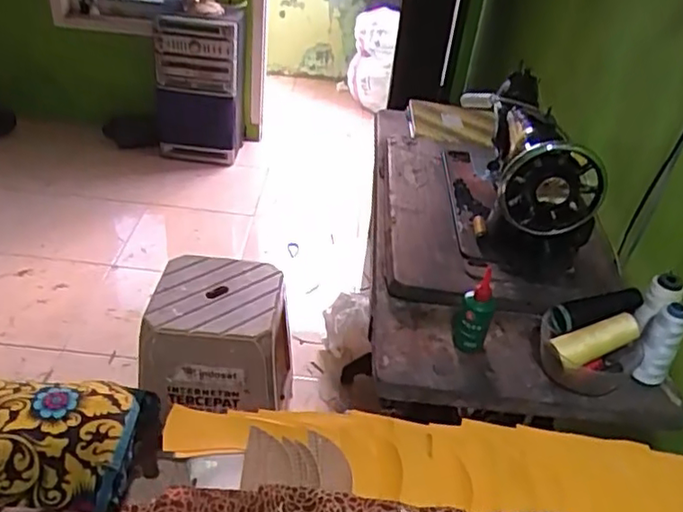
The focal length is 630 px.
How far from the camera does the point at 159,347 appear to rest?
1.331 metres

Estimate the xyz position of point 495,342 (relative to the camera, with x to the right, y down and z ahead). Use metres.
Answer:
(0.214, 0.120, 0.873)

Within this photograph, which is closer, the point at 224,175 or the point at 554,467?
the point at 554,467

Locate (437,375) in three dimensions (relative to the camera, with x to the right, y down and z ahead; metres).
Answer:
(0.120, 0.150, 0.787)

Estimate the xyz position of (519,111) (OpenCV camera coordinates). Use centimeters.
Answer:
(29.8, -24.1, 105.1)

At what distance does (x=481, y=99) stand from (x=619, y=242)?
0.345 m

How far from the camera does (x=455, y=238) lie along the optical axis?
103.1 centimetres

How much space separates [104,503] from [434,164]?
0.879 m

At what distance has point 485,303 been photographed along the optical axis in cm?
78.7

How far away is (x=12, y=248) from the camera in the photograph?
7.410ft

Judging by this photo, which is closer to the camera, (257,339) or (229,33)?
(257,339)

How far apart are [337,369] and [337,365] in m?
0.015

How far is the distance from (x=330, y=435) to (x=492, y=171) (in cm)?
71.5

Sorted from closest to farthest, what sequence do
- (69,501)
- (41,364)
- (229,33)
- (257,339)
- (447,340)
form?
1. (447,340)
2. (69,501)
3. (257,339)
4. (41,364)
5. (229,33)

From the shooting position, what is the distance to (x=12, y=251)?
2.202 meters

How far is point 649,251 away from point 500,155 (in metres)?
0.321

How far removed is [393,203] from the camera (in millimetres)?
1092

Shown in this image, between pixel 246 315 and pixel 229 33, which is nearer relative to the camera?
pixel 246 315

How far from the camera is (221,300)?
1.412 m

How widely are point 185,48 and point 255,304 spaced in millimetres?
1588

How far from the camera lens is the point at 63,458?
3.568ft

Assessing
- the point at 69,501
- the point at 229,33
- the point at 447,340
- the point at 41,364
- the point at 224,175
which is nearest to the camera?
the point at 447,340

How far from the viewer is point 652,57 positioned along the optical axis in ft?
3.719
